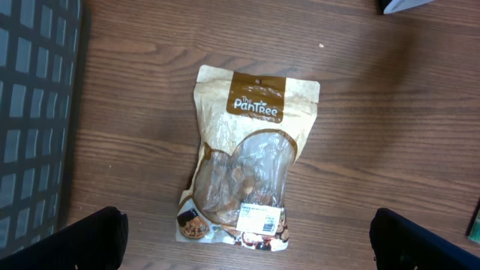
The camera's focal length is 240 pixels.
The separation between the fingertips and the white barcode label measures 8 inches.
Aligning the TCP with the brown snack bag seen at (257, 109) requires a shift to the right.
The fingertips would draw level with the brown snack bag after a forward move of 8 inches.
